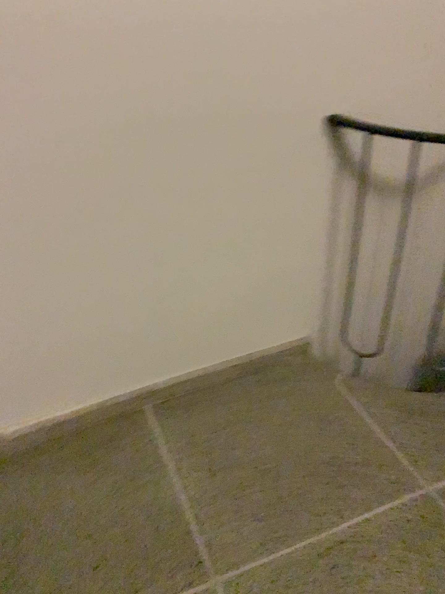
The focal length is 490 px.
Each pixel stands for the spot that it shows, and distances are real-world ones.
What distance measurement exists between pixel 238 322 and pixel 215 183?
1.82 ft

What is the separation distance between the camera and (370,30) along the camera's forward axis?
144cm

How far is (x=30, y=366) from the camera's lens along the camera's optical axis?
1561 millimetres

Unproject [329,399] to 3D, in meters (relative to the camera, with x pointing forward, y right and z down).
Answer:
(1.78, 0.39, 0.39)

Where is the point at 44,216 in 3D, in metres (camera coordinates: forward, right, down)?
(1.34, -0.48, -0.20)

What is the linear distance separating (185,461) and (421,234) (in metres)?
1.26

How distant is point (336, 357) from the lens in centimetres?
204

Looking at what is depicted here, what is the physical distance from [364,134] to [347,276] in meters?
0.55

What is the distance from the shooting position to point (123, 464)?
1.59m

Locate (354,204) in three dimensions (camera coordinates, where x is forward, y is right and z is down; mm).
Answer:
(1754, 474, -307)

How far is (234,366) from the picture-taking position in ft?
6.23

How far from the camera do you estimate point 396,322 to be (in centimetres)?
219

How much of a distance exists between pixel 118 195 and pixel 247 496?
96 centimetres

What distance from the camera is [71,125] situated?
1251 mm

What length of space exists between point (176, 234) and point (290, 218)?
40 cm

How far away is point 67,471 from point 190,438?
403mm

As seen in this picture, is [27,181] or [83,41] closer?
[83,41]

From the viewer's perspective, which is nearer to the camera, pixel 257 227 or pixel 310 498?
pixel 310 498

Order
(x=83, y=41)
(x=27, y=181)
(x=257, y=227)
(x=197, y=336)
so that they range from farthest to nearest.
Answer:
1. (x=197, y=336)
2. (x=257, y=227)
3. (x=27, y=181)
4. (x=83, y=41)

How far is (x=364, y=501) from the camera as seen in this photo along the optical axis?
4.70ft

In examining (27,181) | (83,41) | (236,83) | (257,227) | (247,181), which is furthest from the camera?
(257,227)

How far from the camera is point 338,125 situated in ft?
5.09

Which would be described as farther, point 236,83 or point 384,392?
point 384,392
